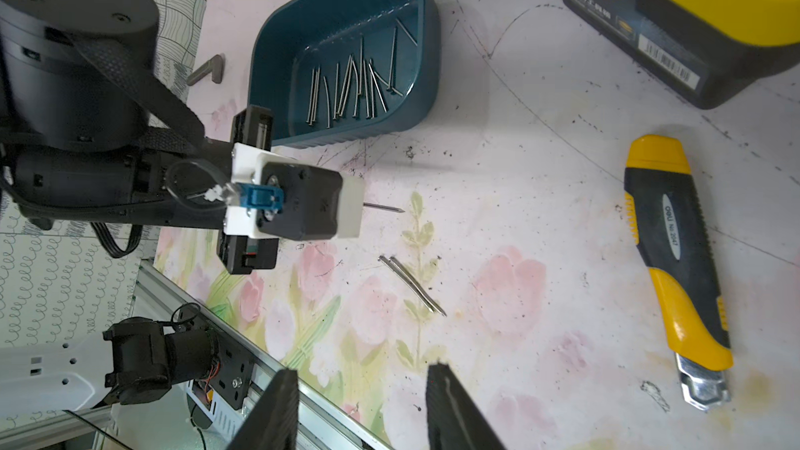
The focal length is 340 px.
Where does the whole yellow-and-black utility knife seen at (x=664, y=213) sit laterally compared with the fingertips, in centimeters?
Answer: right by 19.1cm
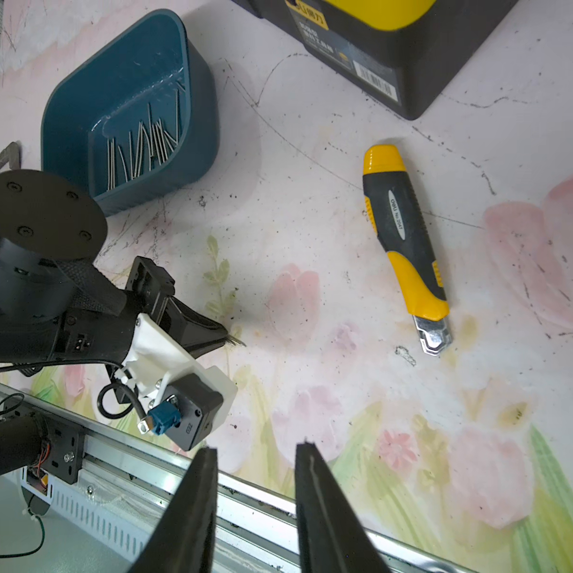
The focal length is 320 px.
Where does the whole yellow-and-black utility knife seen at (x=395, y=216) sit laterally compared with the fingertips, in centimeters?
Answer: right by 10.7cm
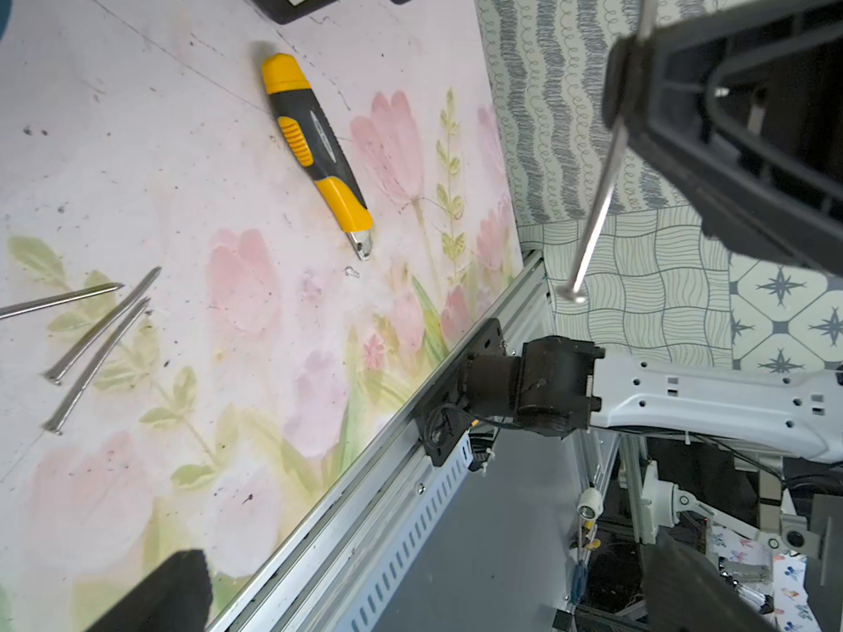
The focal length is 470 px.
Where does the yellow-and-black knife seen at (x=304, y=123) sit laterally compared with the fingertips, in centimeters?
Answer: left by 8.6cm
